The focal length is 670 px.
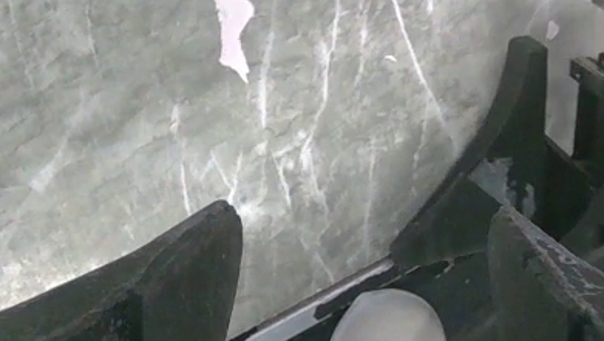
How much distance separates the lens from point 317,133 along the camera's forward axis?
0.297 metres

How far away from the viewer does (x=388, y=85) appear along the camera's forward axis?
1.009 ft

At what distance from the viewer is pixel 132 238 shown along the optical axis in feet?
0.892

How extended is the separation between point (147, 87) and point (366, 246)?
0.405ft

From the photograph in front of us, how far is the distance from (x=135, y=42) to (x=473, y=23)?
16.2 cm

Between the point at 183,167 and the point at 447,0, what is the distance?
14.7 centimetres

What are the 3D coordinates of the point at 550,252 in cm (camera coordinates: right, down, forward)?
(4.1, 1.4, 10.6)

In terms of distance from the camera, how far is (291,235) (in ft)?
0.983

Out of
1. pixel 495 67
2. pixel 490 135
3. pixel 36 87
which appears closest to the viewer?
pixel 36 87

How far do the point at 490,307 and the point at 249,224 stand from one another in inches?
5.72

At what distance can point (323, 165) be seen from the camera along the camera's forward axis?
300 millimetres

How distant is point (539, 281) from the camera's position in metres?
0.097

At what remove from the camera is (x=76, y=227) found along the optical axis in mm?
263

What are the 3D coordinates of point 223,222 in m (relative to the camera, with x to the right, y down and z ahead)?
(-0.015, 0.010, 0.136)

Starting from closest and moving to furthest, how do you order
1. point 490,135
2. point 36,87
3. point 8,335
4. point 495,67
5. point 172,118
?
point 8,335 < point 36,87 < point 172,118 < point 490,135 < point 495,67

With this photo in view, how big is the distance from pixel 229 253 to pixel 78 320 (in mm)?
57

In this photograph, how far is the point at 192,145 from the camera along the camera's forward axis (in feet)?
0.904

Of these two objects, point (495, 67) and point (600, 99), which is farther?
point (495, 67)

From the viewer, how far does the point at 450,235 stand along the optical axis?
31.3 cm

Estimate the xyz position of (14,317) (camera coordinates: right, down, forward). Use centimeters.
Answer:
(-3.5, 1.8, 8.9)

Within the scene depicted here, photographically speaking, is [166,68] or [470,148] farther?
[470,148]

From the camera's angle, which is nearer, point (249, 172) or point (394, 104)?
point (249, 172)

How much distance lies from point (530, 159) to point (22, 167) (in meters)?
0.210
